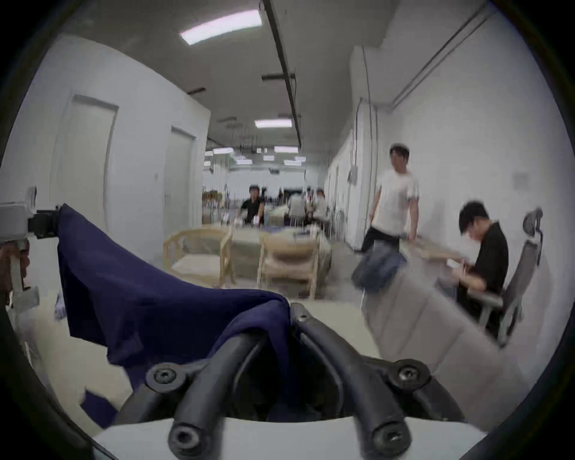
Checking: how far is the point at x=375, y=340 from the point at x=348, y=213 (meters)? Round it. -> Somewhere around 4.0 m.
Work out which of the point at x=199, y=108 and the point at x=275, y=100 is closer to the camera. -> The point at x=199, y=108, by the look of it.
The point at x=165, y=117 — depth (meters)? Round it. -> Looks like 2.0 m.
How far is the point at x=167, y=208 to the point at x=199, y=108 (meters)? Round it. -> Roughly 2.3 m.
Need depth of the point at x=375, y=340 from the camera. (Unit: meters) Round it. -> The point at x=375, y=340 sits about 0.6 m away.
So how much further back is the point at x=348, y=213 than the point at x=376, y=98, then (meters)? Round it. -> Depth difference is 1.5 m.
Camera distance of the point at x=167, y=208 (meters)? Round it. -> Roughly 2.7 m from the viewpoint.
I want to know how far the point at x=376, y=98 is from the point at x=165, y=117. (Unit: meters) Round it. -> Somewhere around 4.3 m.
